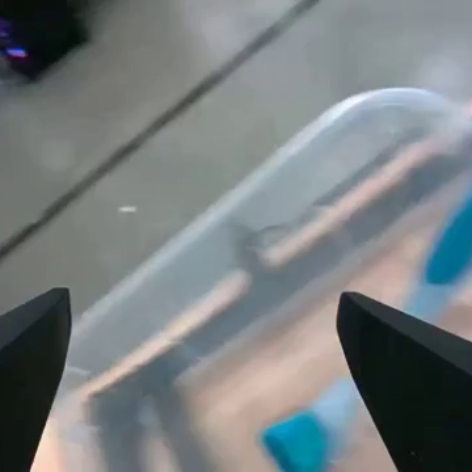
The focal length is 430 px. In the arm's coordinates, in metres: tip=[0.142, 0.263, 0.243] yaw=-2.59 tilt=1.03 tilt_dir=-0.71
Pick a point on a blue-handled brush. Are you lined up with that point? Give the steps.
Blue-handled brush: at (304, 441)
Spot straight below the gripper: (349, 451)
Gap right in the picture ~ -0.020 m
Gap up in the picture ~ 0.000 m
Picture right, in the arm's axes = (cos(yaw), sin(yaw)) = (cos(-2.59), sin(-2.59)) = (-0.852, -0.524)
Picture up, in the arm's axes = (-sin(yaw), cos(yaw)) = (0.524, -0.852)
Move = gap right * picture right + gap up * picture up = -0.020 * (-0.852, -0.524) + 0.000 * (0.524, -0.852) = (0.017, 0.010) m
New position = tip + move = (0.142, 0.263) + (0.017, 0.010) = (0.159, 0.273) m
Length of the move = sqrt(0.017**2 + 0.010**2) = 0.01972 m
Lined up (within 0.02 m)? 0.01972 < 0.02, so yes
